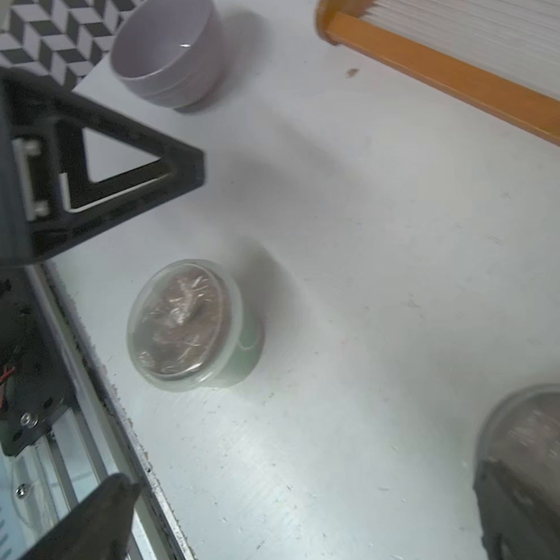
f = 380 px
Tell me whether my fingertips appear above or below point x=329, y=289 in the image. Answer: Below.
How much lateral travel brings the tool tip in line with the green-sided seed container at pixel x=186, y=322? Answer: Left: 2.5 in.
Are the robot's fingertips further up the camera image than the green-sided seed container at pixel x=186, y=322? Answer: No.
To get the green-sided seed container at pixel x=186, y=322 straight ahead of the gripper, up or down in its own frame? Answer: Down.
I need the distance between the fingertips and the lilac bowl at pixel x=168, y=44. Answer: 17.2 in.
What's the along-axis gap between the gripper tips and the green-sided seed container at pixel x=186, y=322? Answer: 5.4 in.
